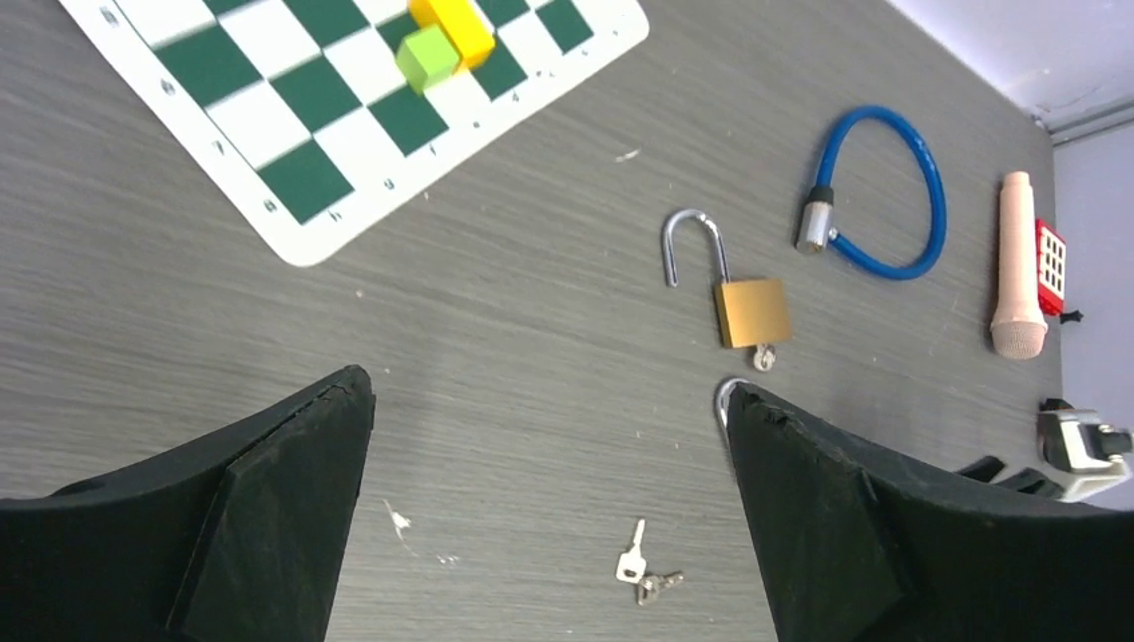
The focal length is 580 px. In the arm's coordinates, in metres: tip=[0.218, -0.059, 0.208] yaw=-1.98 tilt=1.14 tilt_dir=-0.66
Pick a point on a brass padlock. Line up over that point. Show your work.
Brass padlock: at (749, 300)
Where the gripper would land: (389, 419)
Offset right in the image ≈ 0.263 m
Offset up in the image ≈ 0.095 m
Image right, in the arm's axes = (cos(yaw), sin(yaw)) = (cos(-1.98), sin(-1.98)) = (-0.398, -0.917)
Image up, in the arm's axes = (-sin(yaw), cos(yaw)) = (0.917, -0.398)
Move = offset right × image right + offset up × image up = 0.263 × (-0.398, -0.917) + 0.095 × (0.917, -0.398) = (-0.018, -0.279) m
Goal = tip + move = (0.218, -0.059) + (-0.018, -0.279) = (0.200, -0.338) m
Distance to move = √((-0.018)² + (-0.279)²) = 0.280 m
Already lined up (within 0.02 m)? 0.280 ≥ 0.02, so no
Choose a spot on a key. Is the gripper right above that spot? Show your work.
Key: at (631, 562)
Where the gripper would land: (389, 419)
Offset right in the image ≈ 0.162 m
Offset up in the image ≈ -0.090 m
Image right, in the arm's axes = (cos(yaw), sin(yaw)) = (cos(-1.98), sin(-1.98)) = (-0.398, -0.917)
Image up, in the arm's axes = (-sin(yaw), cos(yaw)) = (0.917, -0.398)
Move = offset right × image right + offset up × image up = 0.162 × (-0.398, -0.917) + (-0.090) × (0.917, -0.398) = (-0.147, -0.113) m
Goal = tip + move = (0.218, -0.059) + (-0.147, -0.113) = (0.071, -0.172) m
Distance to move = √((-0.147)² + (-0.113)²) = 0.185 m
Lined up (within 0.02 m)? 0.185 ≥ 0.02, so no
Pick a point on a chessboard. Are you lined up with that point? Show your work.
Chessboard: at (265, 76)
Where the gripper would land: (389, 419)
Offset right in the image ≈ -0.080 m
Offset up in the image ≈ 0.182 m
Image right, in the arm's axes = (cos(yaw), sin(yaw)) = (cos(-1.98), sin(-1.98)) = (-0.398, -0.917)
Image up, in the arm's axes = (-sin(yaw), cos(yaw)) = (0.917, -0.398)
Move = offset right × image right + offset up × image up = -0.080 × (-0.398, -0.917) + 0.182 × (0.917, -0.398) = (0.199, 0.001) m
Goal = tip + move = (0.218, -0.059) + (0.199, 0.001) = (0.417, -0.058) m
Distance to move = √(0.199² + 0.001²) = 0.199 m
Lined up (within 0.02 m)? 0.199 ≥ 0.02, so no
